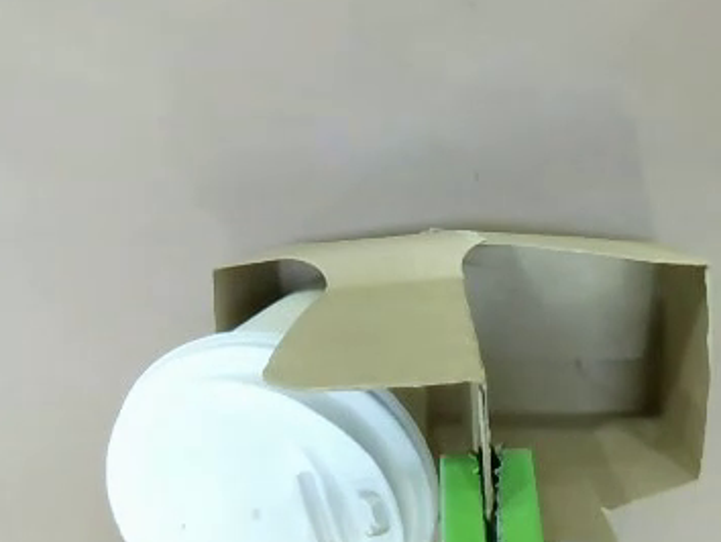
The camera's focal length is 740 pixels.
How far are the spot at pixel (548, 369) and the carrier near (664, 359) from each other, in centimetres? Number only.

6

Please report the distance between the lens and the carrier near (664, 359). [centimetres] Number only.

32

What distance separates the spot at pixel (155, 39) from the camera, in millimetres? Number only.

352

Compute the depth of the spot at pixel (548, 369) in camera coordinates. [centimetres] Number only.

33

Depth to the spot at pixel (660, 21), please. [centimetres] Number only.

31

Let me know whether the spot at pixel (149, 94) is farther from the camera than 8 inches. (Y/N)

Y.

